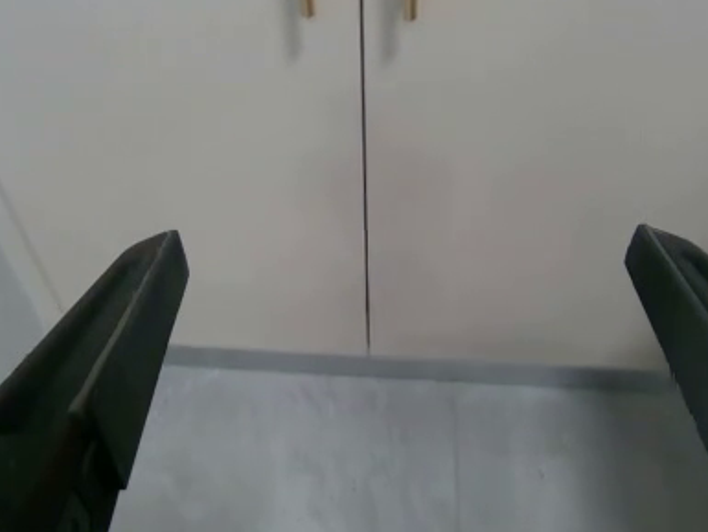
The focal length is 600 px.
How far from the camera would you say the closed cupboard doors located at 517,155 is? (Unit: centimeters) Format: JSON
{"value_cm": 59.5}
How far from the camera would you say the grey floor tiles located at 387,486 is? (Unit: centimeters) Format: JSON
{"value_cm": 82.8}
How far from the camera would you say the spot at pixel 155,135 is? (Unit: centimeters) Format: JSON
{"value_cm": 61.6}
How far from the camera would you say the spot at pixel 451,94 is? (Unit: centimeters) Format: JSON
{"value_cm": 55.7}
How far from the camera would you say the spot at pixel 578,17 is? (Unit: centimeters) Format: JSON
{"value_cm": 49.6}
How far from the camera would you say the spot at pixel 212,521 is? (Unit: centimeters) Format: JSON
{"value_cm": 80.0}
